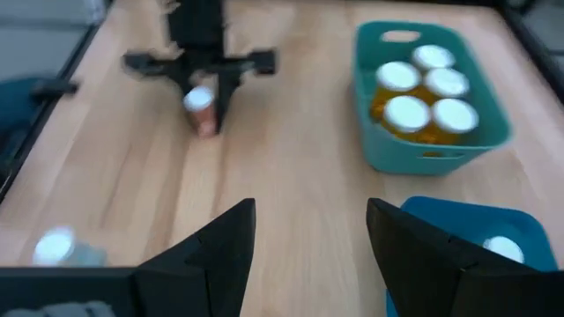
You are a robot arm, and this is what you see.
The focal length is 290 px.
**Sliding the teal bin seen at (394, 157) straight sideways out of the frame, which way is the shorter trip, right or left?**
Right.

**Of the left or right border of the picture, which does the ribbed white cap seen at (55, 245) sit nearer to?**
Left.

**In a horizontally flipped copy of this photo, is the matt white cap seen at (502, 246) to the right or left of the ribbed white cap seen at (55, 245)?**
Left.

**From the camera's view, to which side is the matt white cap seen at (502, 246) displaced from the gripper, right or left?**
Right.

